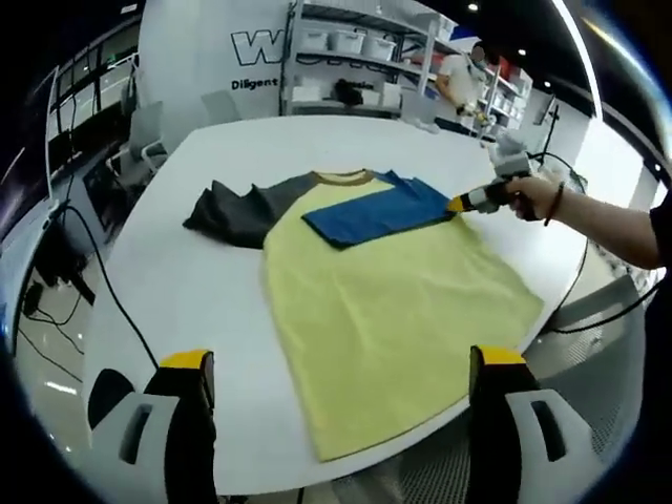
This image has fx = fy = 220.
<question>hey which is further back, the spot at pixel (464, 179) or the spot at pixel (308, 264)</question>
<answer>spot at pixel (464, 179)</answer>
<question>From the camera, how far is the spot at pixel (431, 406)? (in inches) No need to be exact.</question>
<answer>6</answer>
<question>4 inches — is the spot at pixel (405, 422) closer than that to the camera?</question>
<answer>no</answer>
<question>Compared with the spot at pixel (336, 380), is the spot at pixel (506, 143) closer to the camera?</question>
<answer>no</answer>
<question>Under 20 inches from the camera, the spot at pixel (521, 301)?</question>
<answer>yes</answer>
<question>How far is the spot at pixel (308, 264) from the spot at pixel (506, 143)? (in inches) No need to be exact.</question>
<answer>13</answer>
